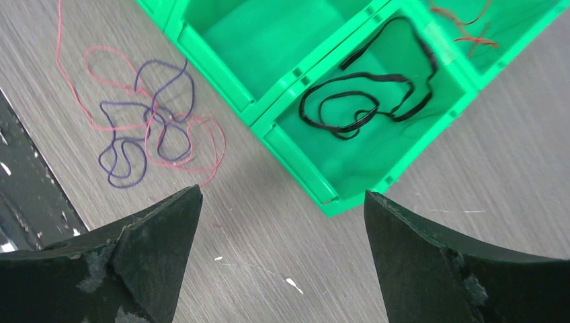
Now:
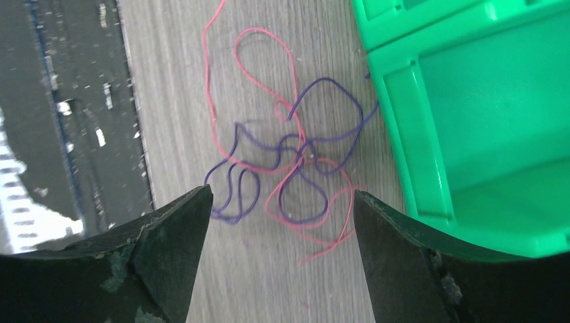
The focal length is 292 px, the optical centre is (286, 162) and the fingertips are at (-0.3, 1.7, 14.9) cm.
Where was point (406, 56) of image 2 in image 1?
[179, 22]
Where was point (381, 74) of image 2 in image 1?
[175, 40]
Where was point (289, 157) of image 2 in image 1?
[156, 124]
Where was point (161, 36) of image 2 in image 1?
[29, 79]
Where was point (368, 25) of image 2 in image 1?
[155, 16]
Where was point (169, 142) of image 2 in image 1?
[64, 150]
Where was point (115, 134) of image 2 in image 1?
[18, 161]
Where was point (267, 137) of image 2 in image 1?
[135, 116]
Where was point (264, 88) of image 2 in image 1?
[118, 85]
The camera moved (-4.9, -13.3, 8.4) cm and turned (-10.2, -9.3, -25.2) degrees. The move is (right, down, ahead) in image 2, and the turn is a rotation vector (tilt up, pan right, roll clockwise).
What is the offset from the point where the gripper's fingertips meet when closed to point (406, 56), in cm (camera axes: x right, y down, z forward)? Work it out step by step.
In image 1: (179, 22)
Lens distortion: small
With the camera's turn undone = (179, 22) rotated by (10.2, 9.3, 25.2) degrees = (306, -68)
Disparity in y = -68 - 56 = -124 px
Pixels from centre = -68 - 162 = -230 px
Depth = (focal length * move down - pixels from centre * move ahead) / disparity = (292 * (-13.3) - (-230) * 8.4) / (-124) = (-3883.6 - (-1932)) / (-124) = -1951.6 / (-124) = 15.7 cm
Right of the camera = (x - centre x) * depth / focal length = (406 - 286) * 15.7 / 292 = 6.5 cm
Down from the camera = (y - centre y) * depth / focal length = (56 - 162) * 15.7 / 292 = -5.7 cm
From the fingertips = (right, down, depth) - fingertips = (6.5, -5.7, 15.7) - (-0.3, 1.7, 14.9) = (6.8, -7.4, 0.8) cm
Between the fingers? no
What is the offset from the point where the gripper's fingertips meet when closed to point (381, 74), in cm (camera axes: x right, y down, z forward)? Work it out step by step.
In image 1: (175, 40)
Lens distortion: small
With the camera's turn undone = (175, 40) rotated by (10.2, 9.3, 25.2) degrees = (294, -49)
Disparity in y = -49 - 74 = -123 px
Pixels from centre = -49 - 162 = -211 px
Depth = (focal length * move down - pixels from centre * move ahead) / disparity = (292 * (-13.3) - (-211) * 8.4) / (-123) = (-3883.6 - (-1772.4)) / (-123) = -2111.2 / (-123) = 17.2 cm
Right of the camera = (x - centre x) * depth / focal length = (381 - 286) * 17.2 / 292 = 5.6 cm
Down from the camera = (y - centre y) * depth / focal length = (74 - 162) * 17.2 / 292 = -5.2 cm
From the fingertips = (right, down, depth) - fingertips = (5.6, -5.2, 17.2) - (-0.3, 1.7, 14.9) = (5.9, -6.9, 2.3) cm
Between the fingers? no
